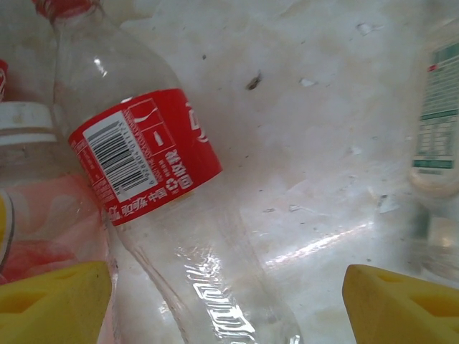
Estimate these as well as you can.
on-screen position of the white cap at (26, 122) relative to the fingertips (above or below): Above.
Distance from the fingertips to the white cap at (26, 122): 0.116 m.
